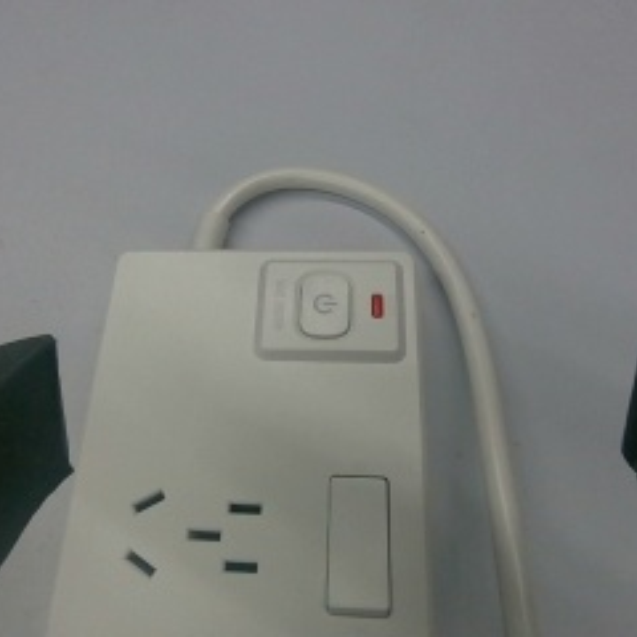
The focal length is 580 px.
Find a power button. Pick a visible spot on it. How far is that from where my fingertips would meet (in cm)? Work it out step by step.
Where the fingertips would meet: at (334, 351), depth ≈ 11.2 cm
Power button: at (325, 309), depth ≈ 15.0 cm
Forward = object depth − fingertip depth = 15.0 − 11.2 = 3.8 cm
Right of the fingertips ≈ 0.1 cm
Down from the fingertips ≈ -0.9 cm
Distance = √(forward² + right² + down²) = √(3.8² + 0.1² + (-0.9)²) = 3.9 cm
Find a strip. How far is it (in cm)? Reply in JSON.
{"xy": [258, 465], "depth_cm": 13.7}
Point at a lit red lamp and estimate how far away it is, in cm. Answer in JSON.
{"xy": [378, 306], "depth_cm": 14.9}
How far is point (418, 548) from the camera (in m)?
0.13
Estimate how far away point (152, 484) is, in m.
0.14
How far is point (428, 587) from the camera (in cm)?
12.5
